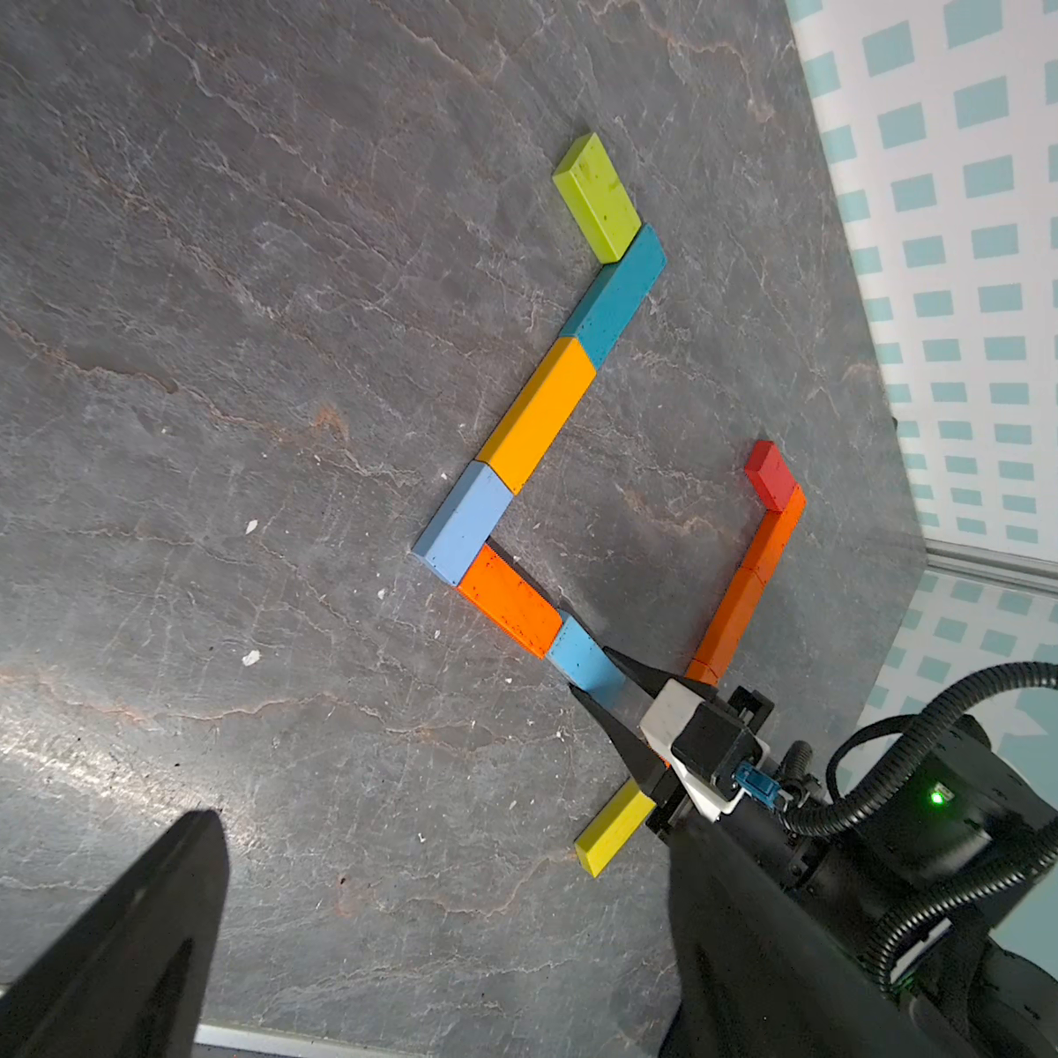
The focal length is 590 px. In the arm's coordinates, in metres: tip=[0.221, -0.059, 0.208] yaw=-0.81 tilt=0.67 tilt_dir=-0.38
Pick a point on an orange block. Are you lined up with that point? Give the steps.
Orange block: at (490, 585)
Spot straight below the gripper: (169, 558)
Gap right in the image ≈ 0.165 m
Gap up in the image ≈ -0.040 m
Image right, in the arm's axes = (cos(yaw), sin(yaw)) = (cos(-0.81), sin(-0.81)) = (0.689, -0.724)
Image up, in the arm's axes = (-sin(yaw), cos(yaw)) = (0.724, 0.689)
Move = gap right * image right + gap up * image up = 0.165 * (0.689, -0.724) + (-0.040) * (0.724, 0.689) = (0.085, -0.147) m
Target = tip + move = (0.221, -0.059) + (0.085, -0.147) = (0.306, -0.206) m
Length of the move = sqrt(0.085^2 + (-0.147)^2) = 0.170 m
Lined up (within 0.02 m)? 0.170 >= 0.02, so no
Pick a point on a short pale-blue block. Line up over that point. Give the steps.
Short pale-blue block: at (449, 545)
Spot straight below the gripper: (169, 558)
Gap right in the image ≈ 0.136 m
Gap up in the image ≈ -0.012 m, ignoring height (the point only appears above the landing spot because of the viewpoint)
Image right, in the arm's axes = (cos(yaw), sin(yaw)) = (cos(-0.81), sin(-0.81)) = (0.689, -0.724)
Image up, in the arm's axes = (-sin(yaw), cos(yaw)) = (0.724, 0.689)
Move = gap right * image right + gap up * image up = 0.136 * (0.689, -0.724) + (-0.012) * (0.724, 0.689) = (0.085, -0.107) m
Target = tip + move = (0.221, -0.059) + (0.085, -0.107) = (0.306, -0.166) m
Length of the move = sqrt(0.085^2 + (-0.107)^2) = 0.137 m
Lined up already (within 0.02 m)? 0.137 >= 0.02, so no
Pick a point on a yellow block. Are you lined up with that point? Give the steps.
Yellow block: at (532, 424)
Spot straight below the gripper: (169, 558)
Gap right in the image ≈ 0.193 m
Gap up in the image ≈ 0.046 m
Image right, in the arm's axes = (cos(yaw), sin(yaw)) = (cos(-0.81), sin(-0.81)) = (0.689, -0.724)
Image up, in the arm's axes = (-sin(yaw), cos(yaw)) = (0.724, 0.689)
Move = gap right * image right + gap up * image up = 0.193 * (0.689, -0.724) + 0.046 * (0.724, 0.689) = (0.166, -0.108) m
Target = tip + move = (0.221, -0.059) + (0.166, -0.108) = (0.387, -0.167) m
Length of the move = sqrt(0.166^2 + (-0.108)^2) = 0.198 m
Lined up (within 0.02 m)? 0.198 >= 0.02, so no
